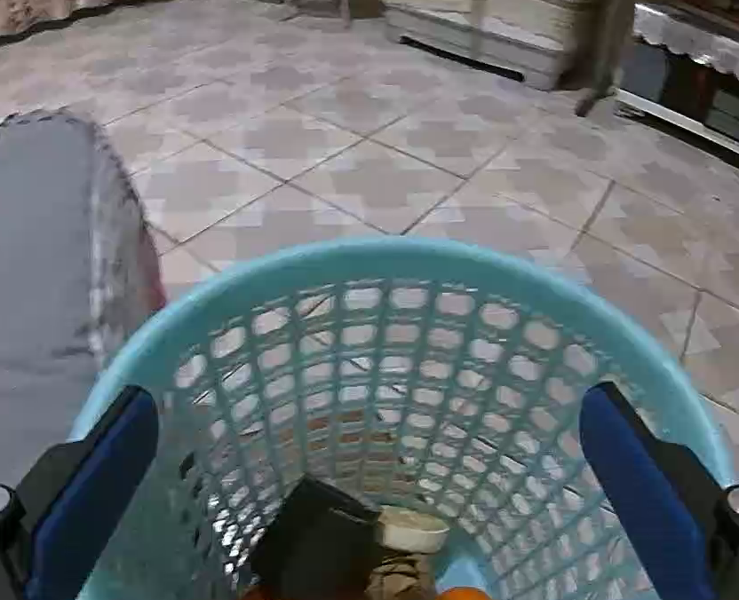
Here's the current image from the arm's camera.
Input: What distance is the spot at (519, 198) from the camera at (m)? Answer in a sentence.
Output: The z-distance from the camera to the spot at (519, 198) is 1.234 m.
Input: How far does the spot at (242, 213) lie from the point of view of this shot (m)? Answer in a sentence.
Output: From the lens, the spot at (242, 213) is about 1.114 m away.
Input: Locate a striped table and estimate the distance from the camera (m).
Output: I can't find the striped table in this picture.
